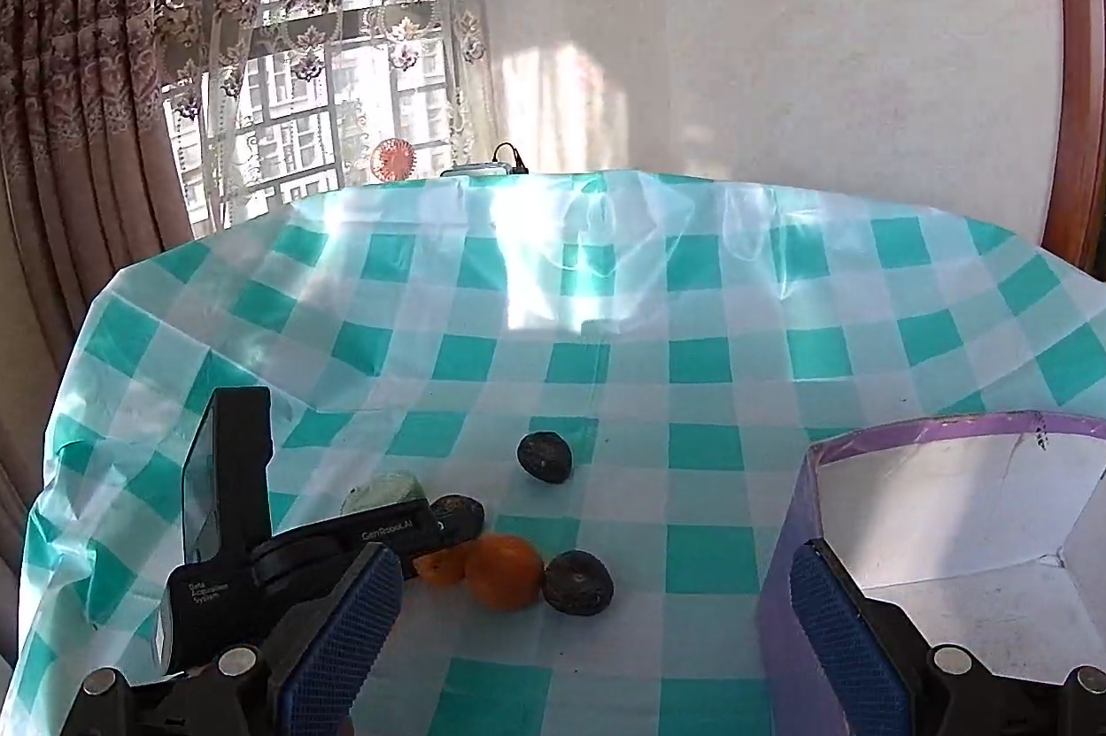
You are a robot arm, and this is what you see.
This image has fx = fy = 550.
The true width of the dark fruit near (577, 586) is 3.8 centimetres.
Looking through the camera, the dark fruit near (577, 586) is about 28.1 centimetres away.
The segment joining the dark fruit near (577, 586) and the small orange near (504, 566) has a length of 4.1 centimetres.
